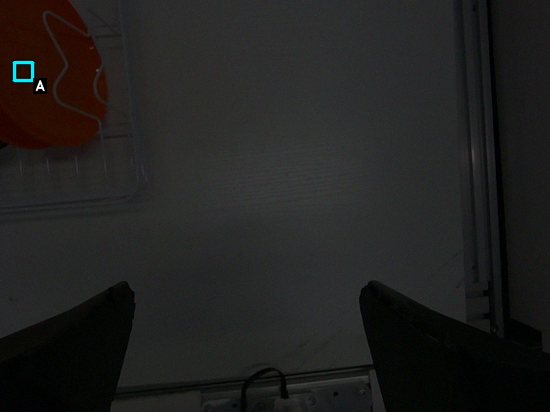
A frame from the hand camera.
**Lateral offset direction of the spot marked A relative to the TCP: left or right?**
left

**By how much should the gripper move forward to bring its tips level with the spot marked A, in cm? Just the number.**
22.7

